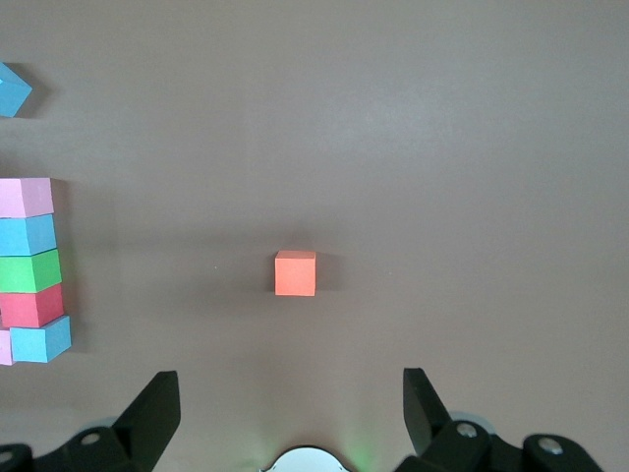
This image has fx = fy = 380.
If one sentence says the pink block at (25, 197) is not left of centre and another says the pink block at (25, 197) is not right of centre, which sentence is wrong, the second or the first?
the first
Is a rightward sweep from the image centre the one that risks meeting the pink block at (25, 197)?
no
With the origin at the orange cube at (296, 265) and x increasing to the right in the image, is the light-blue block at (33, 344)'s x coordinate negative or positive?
negative
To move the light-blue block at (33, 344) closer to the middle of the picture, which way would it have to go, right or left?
right
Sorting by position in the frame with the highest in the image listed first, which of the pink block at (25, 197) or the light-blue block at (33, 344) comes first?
the pink block
